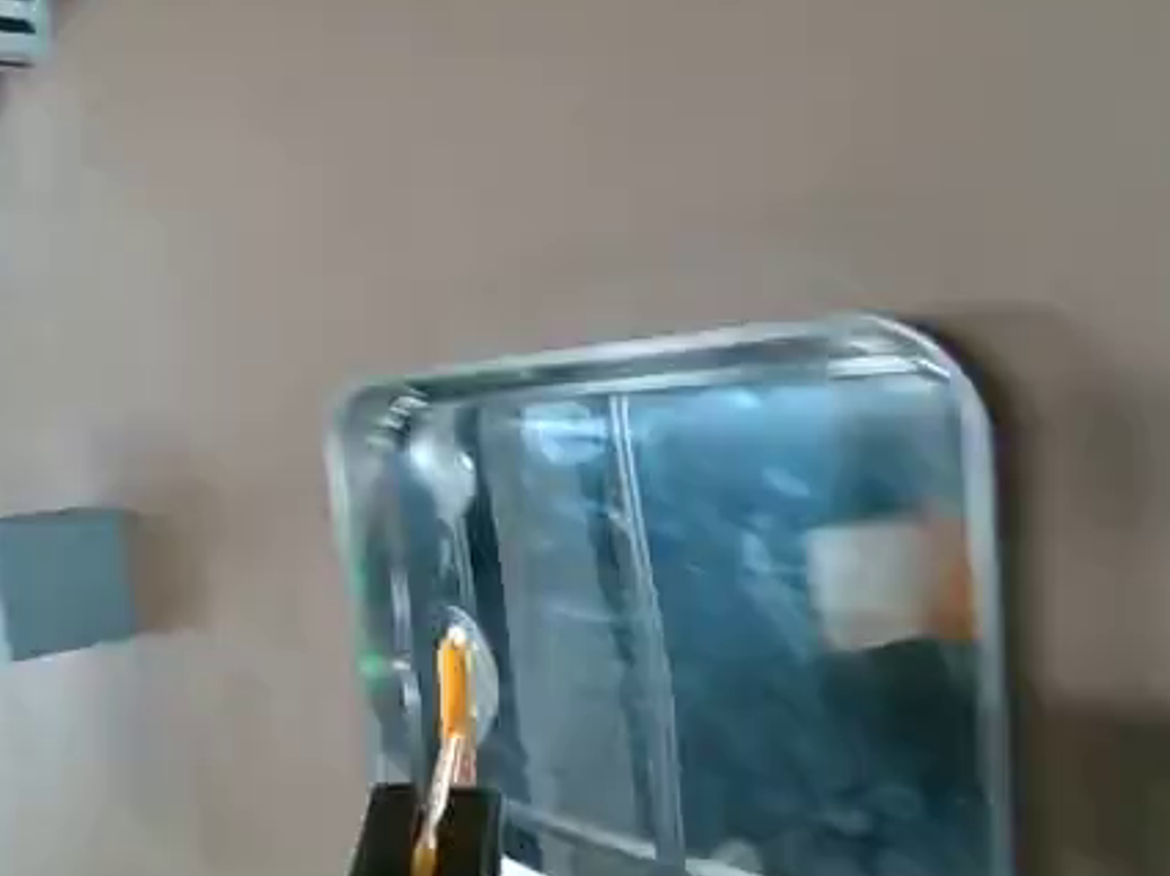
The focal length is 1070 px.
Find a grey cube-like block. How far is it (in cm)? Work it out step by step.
Position in the image: (48, 568)
Endpoints: (43, 515), (60, 651)
Size in the image = sqrt((60 - 43)**2 + (651 - 515)**2) = 137 px
Real size ~ 8.9 cm
Distance = focal length * real size / size in the image = 1070 * 8.9 / 137 = 69.5 cm
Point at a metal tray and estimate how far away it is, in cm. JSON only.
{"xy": [714, 555], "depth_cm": 29.8}
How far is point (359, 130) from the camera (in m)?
0.424
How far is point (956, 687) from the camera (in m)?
0.242
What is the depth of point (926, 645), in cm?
24.7
